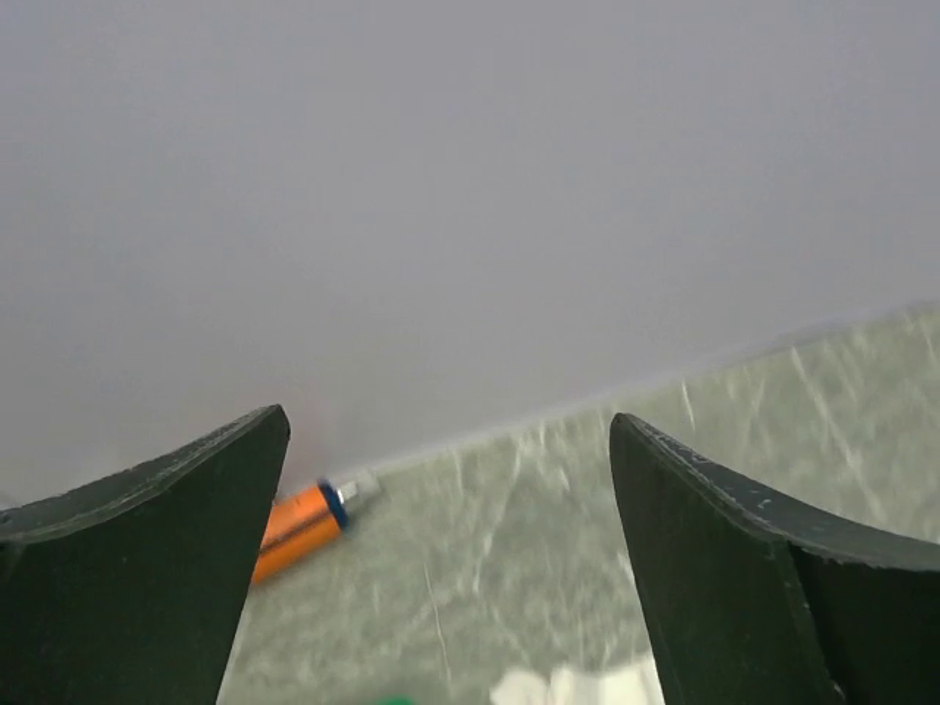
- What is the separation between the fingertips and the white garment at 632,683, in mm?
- 420 millimeters.
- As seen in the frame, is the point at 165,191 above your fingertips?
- Yes.
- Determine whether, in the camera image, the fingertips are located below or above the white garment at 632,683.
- Above.
